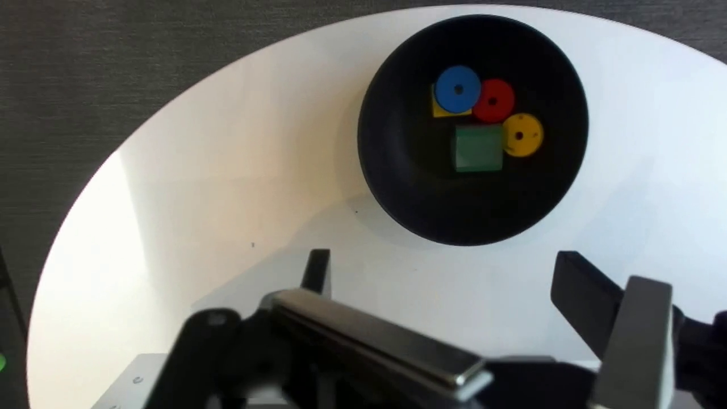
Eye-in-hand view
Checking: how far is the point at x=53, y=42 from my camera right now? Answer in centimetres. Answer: 111.4 centimetres
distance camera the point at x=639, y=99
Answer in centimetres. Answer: 35.8 centimetres
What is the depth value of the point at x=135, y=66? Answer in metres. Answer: 1.121 metres
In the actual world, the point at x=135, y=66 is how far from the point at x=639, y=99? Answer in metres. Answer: 1.179 metres
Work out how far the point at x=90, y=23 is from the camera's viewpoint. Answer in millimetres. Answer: 1094 millimetres
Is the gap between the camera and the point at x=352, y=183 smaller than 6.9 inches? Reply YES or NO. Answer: NO
